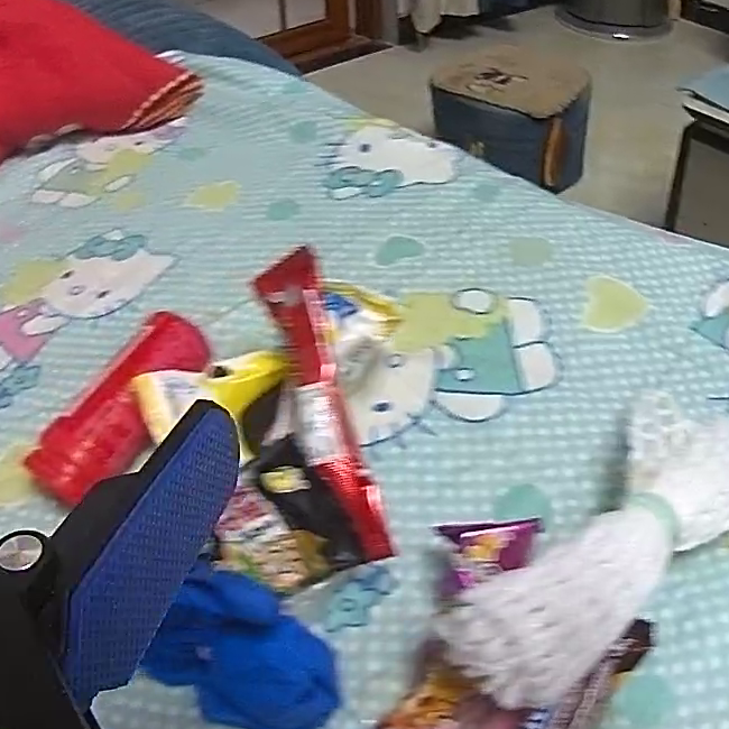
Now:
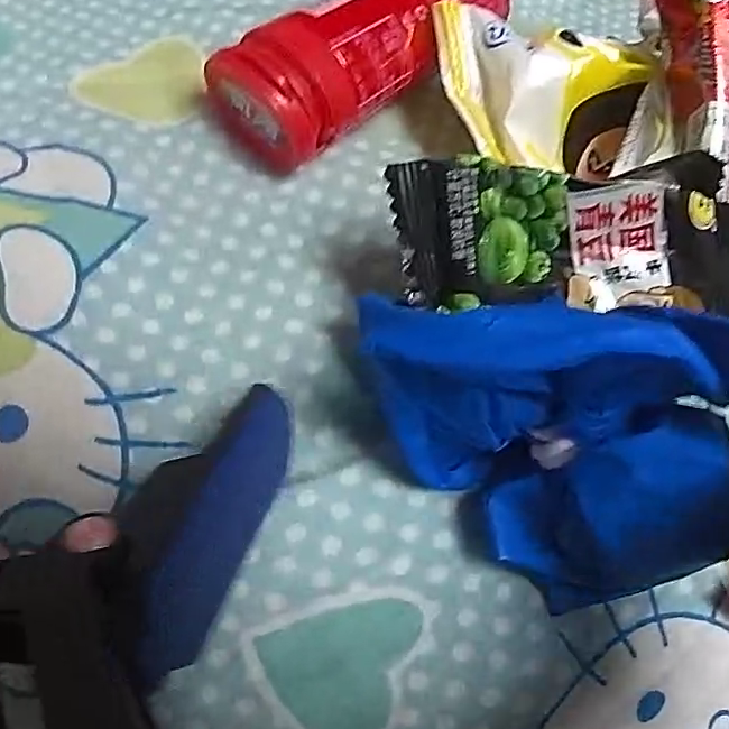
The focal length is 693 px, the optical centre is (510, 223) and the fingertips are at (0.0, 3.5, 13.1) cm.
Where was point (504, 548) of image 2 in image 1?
[214, 713]
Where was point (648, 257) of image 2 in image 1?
[265, 519]
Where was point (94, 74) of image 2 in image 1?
out of view
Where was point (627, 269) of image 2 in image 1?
[255, 530]
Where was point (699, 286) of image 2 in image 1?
[314, 527]
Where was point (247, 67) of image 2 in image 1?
[43, 463]
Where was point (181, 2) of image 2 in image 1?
[16, 414]
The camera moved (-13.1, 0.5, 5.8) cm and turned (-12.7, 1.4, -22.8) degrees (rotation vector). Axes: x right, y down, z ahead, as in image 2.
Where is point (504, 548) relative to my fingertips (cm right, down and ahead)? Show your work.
Same point in image 1: (214, 713)
Lens distortion: too large to triangulate
Estimated depth ≈ 11.2 cm
Right of the camera ≈ -0.1 cm
Down from the camera ≈ 5.7 cm
From the fingertips = (right, down, depth) - fingertips = (-0.1, 5.7, 11.2) - (0.0, 3.5, 13.1) = (-0.1, 2.2, -1.9) cm
Is that point where the fingertips would close? maybe
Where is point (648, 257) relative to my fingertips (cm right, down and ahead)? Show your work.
Same point in image 1: (265, 519)
Lens distortion: too large to triangulate
Estimated depth ≈ 14.2 cm
Right of the camera = (x - centre x) · depth / focal length = (648 - 510) · 14.2 / 693 = 2.8 cm
Down from the camera = (y - centre y) · depth / focal length = (257 - 223) · 14.2 / 693 = 0.7 cm
From the fingertips = (right, down, depth) - fingertips = (2.8, 0.7, 14.2) - (0.0, 3.5, 13.1) = (2.8, -2.8, 1.1) cm
Is that point where the fingertips would close? no
